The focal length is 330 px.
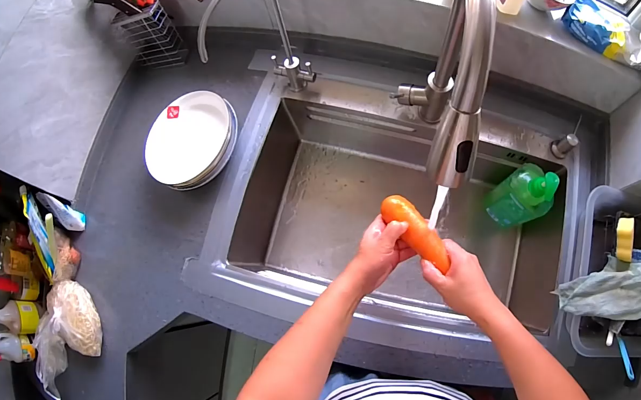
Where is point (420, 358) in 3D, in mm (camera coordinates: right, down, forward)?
(162, 281, 518)

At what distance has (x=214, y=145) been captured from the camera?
61.0 centimetres

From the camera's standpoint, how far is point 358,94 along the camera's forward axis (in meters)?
0.665

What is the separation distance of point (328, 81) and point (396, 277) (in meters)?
0.470

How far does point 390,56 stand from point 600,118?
19.89 inches

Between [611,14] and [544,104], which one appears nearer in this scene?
[611,14]

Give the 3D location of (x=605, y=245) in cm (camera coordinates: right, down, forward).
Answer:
(53.3, 9.0, 45.5)

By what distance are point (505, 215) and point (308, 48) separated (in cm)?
59.4

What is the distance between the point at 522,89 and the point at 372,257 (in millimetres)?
492

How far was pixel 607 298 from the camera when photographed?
0.376 m

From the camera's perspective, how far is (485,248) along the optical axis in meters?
0.975

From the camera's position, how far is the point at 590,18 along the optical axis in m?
0.385

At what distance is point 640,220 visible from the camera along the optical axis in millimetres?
402

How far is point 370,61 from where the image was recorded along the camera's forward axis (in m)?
0.665

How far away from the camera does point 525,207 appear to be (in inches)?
22.90

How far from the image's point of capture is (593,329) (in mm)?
423

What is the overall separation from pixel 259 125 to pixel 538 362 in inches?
24.88

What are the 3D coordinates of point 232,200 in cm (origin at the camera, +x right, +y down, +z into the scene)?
(-17.6, 0.0, 64.1)

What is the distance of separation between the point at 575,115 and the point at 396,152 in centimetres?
46.1
